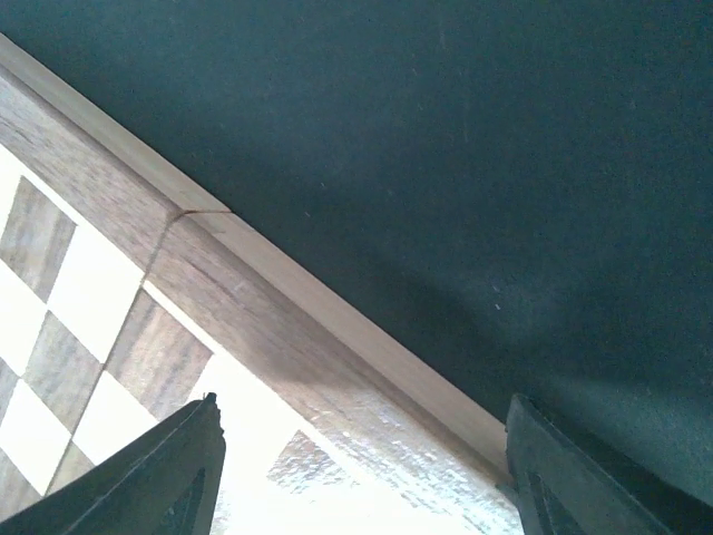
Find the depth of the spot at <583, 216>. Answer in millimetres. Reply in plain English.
Relative to the camera, the spot at <583, 216> sits at a depth of 101mm.
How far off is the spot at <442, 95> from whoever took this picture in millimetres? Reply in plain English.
Relative to the camera, the spot at <442, 95> sits at a depth of 109mm.
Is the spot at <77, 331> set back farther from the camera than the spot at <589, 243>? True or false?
True
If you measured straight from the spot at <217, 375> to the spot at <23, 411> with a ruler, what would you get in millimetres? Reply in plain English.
The estimated distance from the spot at <23, 411> to the spot at <217, 375> is 86mm.
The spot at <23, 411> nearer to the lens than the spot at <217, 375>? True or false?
False
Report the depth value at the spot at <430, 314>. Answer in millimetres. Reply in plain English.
The camera sees the spot at <430, 314> at a depth of 116mm.
